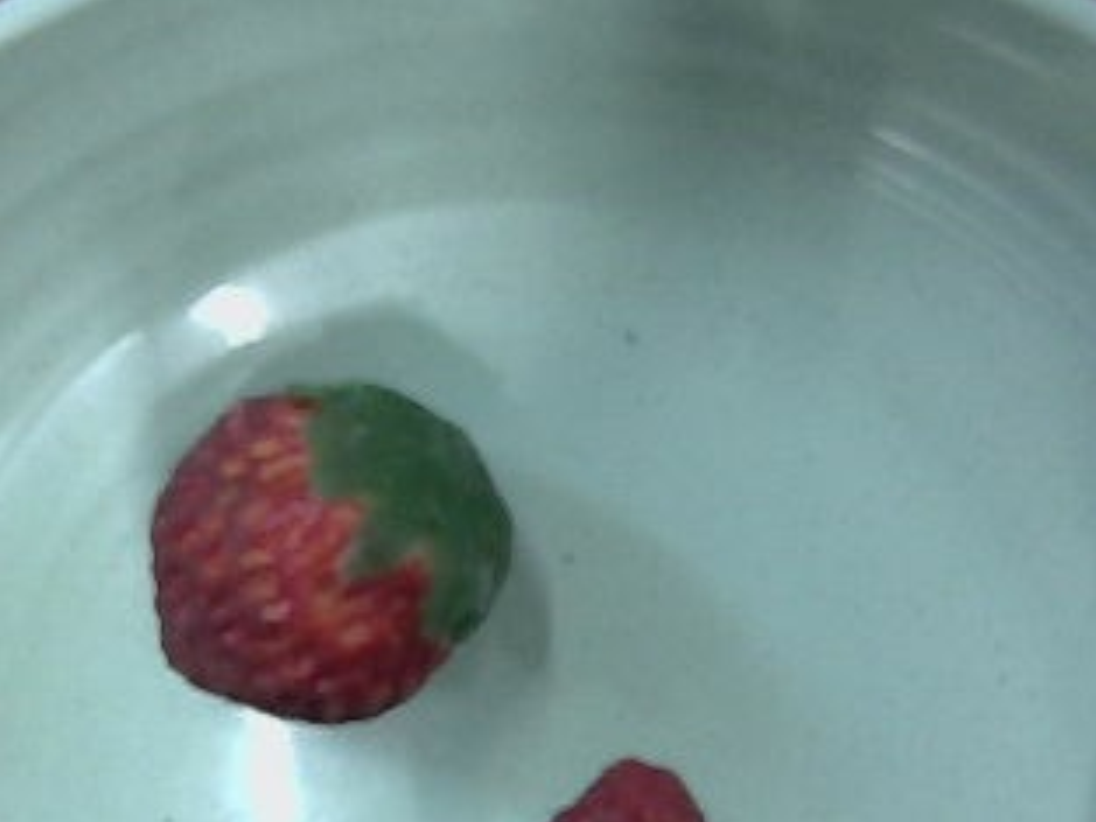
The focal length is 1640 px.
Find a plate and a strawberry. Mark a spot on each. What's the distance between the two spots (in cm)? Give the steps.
Plate: at (1006, 473), depth ≈ 16.2 cm
Strawberry: at (337, 526), depth ≈ 14.1 cm
Difference across the image ≈ 6.5 cm
Depth difference = 16.2 − 14.1 = 2.1 cm
Total distance = √(difference across the image² + depth difference²) = √(6.5² + 2.1²) = 6.8 cm
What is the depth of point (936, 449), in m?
0.162
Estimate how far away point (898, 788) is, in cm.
17.8
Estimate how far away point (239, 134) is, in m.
0.146
